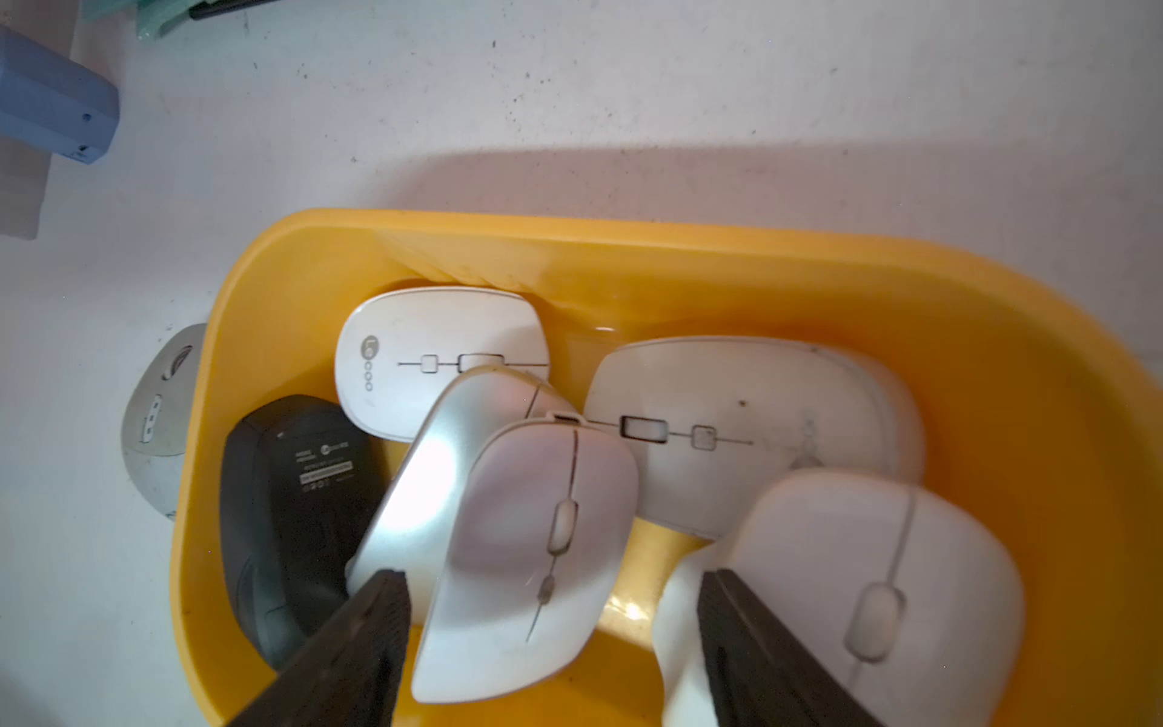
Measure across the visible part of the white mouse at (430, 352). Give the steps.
Real size ≈ 9.1 cm
Edges: (338, 394), (531, 306)
Size in pixels = sqrt((531 - 338)^2 + (394 - 306)^2) = 212 px
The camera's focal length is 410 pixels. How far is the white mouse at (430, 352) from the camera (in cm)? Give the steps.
Depth = focal length * real size / size in pixels = 410 * 9.1 / 212 = 17.6 cm
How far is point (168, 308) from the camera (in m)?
0.269
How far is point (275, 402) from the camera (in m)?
0.167
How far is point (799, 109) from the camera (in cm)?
15.3
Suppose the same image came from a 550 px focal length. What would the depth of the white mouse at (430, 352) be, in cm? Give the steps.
Depth = focal length * real size / size in pixels = 550 * 9.1 / 212 = 23.6 cm
